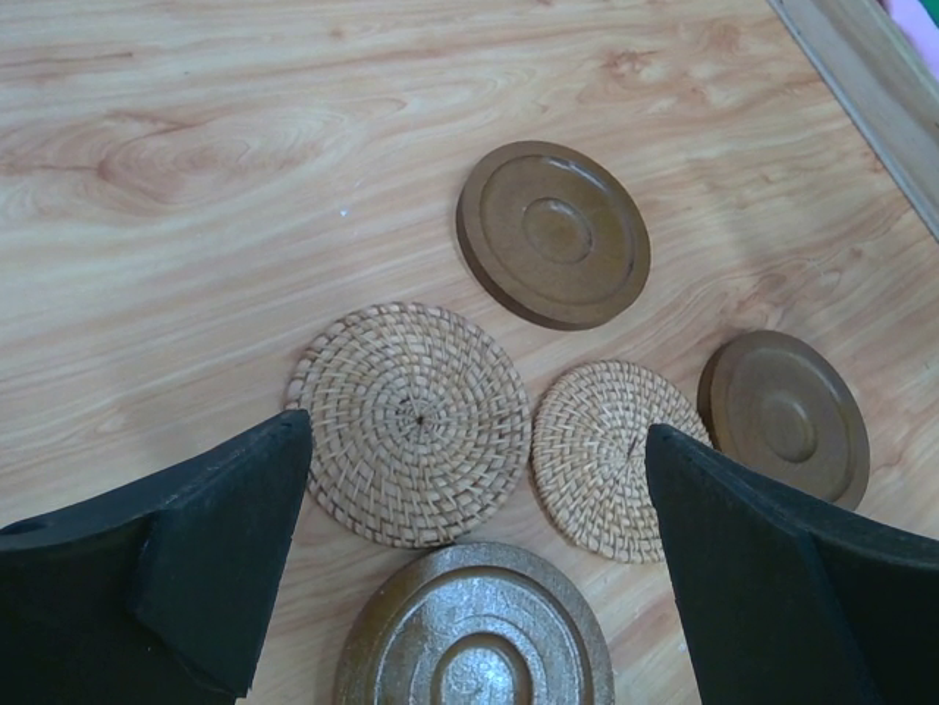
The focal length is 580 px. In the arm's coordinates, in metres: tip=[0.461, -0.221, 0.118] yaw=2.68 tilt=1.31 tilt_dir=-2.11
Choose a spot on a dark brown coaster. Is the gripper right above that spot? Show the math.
Dark brown coaster: at (480, 623)
Where the gripper would land: (402, 497)
Error right in the picture ~ 0.033 m
Error up in the picture ~ -0.047 m
Picture right, in the arm's axes = (cos(yaw), sin(yaw)) = (cos(2.68), sin(2.68)) = (-0.895, 0.445)
Picture up, in the arm's axes = (-sin(yaw), cos(yaw)) = (-0.445, -0.895)
Move = error right * picture right + error up * picture up = 0.033 * (-0.895, 0.445) + (-0.047) * (-0.445, -0.895) = (-0.009, 0.057) m
New position = tip + move = (0.461, -0.221) + (-0.009, 0.057) = (0.452, -0.164) m
Length of the move = sqrt((-0.009)**2 + 0.057**2) = 0.058 m
Lined up (within 0.02 m)? 0.058 >= 0.02, so no
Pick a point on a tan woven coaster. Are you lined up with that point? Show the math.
Tan woven coaster: at (415, 400)
Where the gripper would land: (402, 497)
Error right in the picture ~ 0.002 m
Error up in the picture ~ 0.041 m
Picture right, in the arm's axes = (cos(yaw), sin(yaw)) = (cos(2.68), sin(2.68)) = (-0.895, 0.445)
Picture up, in the arm's axes = (-sin(yaw), cos(yaw)) = (-0.445, -0.895)
Move = error right * picture right + error up * picture up = 0.002 * (-0.895, 0.445) + 0.041 * (-0.445, -0.895) = (-0.020, -0.036) m
New position = tip + move = (0.461, -0.221) + (-0.020, -0.036) = (0.441, -0.257) m
Length of the move = sqrt((-0.020)**2 + (-0.036)**2) = 0.041 m
Lined up (within 0.02 m)? 0.041 >= 0.02, so no
